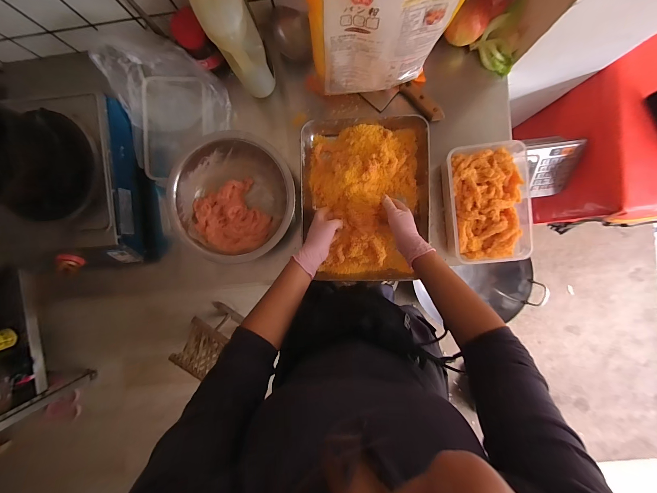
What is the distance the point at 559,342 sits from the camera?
145.8cm

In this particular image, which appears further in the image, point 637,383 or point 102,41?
point 637,383

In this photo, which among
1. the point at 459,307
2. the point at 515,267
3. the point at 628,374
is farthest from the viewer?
the point at 628,374

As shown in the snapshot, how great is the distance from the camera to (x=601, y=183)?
2.428 feet

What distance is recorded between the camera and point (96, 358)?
1609 mm

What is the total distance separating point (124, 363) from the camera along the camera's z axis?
5.553ft

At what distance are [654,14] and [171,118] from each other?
3.359ft

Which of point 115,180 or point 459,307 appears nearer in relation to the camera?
point 459,307

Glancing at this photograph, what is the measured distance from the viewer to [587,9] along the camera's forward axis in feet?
1.918

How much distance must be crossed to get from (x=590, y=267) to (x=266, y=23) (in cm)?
174.7

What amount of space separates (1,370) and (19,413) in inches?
7.69

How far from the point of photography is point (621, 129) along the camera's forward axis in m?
0.671

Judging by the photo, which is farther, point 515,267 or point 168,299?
point 168,299

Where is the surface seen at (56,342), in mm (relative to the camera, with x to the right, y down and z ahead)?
(-1390, 493, 1462)

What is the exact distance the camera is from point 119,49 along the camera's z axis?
0.612 m

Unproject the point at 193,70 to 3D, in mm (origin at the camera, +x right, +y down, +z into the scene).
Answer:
(-303, -395, 644)

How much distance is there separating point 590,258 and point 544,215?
29.73 inches

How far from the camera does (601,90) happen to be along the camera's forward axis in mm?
705

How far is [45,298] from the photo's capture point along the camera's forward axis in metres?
1.397

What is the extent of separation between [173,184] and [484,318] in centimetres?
66.6

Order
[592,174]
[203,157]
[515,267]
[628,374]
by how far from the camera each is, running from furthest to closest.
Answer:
[628,374] > [515,267] > [592,174] > [203,157]

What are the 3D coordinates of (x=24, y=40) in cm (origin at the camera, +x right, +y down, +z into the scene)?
(-72.6, -49.1, 68.3)

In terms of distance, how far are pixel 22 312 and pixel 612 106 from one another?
2.258 metres
